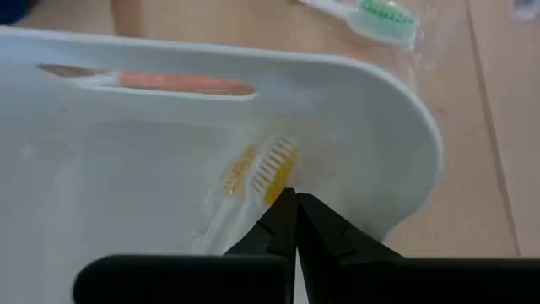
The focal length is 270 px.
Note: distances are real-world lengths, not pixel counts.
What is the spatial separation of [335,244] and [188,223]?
3.44 inches

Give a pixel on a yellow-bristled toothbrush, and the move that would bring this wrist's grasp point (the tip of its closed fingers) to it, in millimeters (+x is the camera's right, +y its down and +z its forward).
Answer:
(268, 170), offset (-11, -10, 22)

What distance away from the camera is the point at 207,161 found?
13.2cm

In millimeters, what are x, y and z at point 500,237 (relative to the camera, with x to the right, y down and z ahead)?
(114, 42, 134)

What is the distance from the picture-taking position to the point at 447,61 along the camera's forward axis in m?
0.14

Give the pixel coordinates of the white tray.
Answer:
(396, 127)

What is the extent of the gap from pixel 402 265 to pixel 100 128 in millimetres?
140

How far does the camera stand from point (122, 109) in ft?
0.43

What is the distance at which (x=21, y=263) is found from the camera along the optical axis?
12.9 cm

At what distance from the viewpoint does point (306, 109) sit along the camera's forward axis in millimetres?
132

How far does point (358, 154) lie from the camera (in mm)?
132

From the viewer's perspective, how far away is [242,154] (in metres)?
0.13

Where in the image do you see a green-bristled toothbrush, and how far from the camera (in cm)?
(380, 18), 13.0 cm

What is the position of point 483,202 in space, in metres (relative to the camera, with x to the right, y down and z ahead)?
(0.105, 0.024, 0.134)

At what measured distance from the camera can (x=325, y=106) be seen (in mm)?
131

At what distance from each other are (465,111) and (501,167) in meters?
0.03

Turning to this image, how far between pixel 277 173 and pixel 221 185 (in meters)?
0.03
